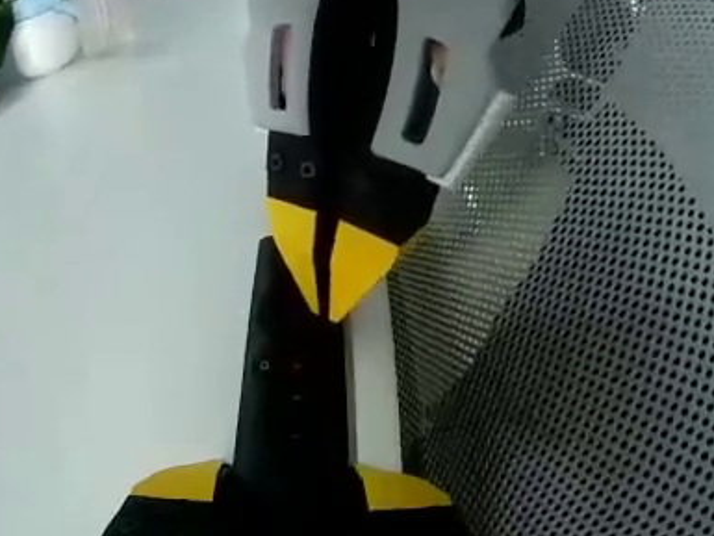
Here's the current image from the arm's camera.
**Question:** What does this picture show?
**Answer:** Yellow-tipped gripper jaws meet a long black object over a white surface, with perforated grey mesh alongside.

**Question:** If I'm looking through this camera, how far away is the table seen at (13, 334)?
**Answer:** 13.3 cm

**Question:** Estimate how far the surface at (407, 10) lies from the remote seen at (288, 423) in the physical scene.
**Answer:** 12.1 cm

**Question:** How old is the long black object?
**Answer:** The photo can't show how old the long black object is.

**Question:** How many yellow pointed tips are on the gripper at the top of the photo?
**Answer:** There are two yellow pointed tips.

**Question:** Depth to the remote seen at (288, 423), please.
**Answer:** 11.5 cm

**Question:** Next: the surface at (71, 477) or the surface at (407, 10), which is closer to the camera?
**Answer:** the surface at (407, 10)

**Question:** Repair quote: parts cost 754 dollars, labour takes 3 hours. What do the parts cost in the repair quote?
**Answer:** The parts cost 754 dollars.

